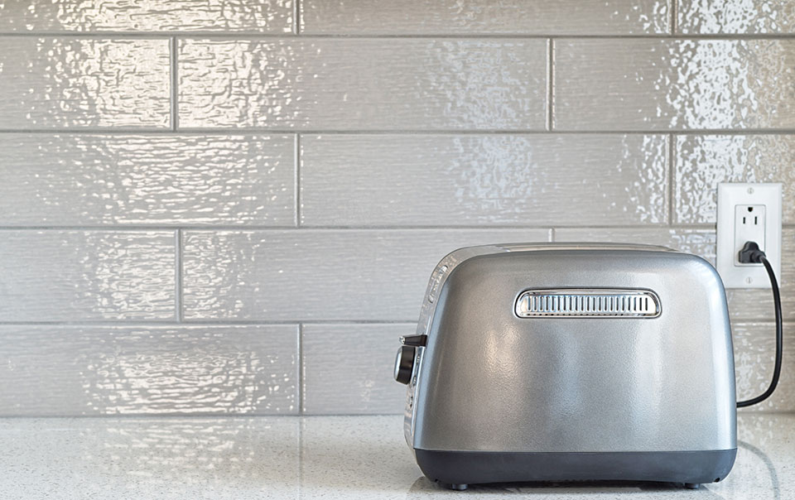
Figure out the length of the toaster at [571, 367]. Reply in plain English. Based on the photo, the length of the toaster at [571, 367] is estimated at 0.29 m.
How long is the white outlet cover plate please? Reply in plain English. Lengthwise, the white outlet cover plate comes in at around 0.11 m.
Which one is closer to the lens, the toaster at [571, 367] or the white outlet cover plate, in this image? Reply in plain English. Between the toaster at [571, 367] and the white outlet cover plate, the one more in the foreground is the toaster.
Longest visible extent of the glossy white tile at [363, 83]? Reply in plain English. In the real world, the longest dimension of the glossy white tile at [363, 83] is about 0.40 m.
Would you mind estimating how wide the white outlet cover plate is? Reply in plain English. The real width of the white outlet cover plate is roughly 0.07 m.
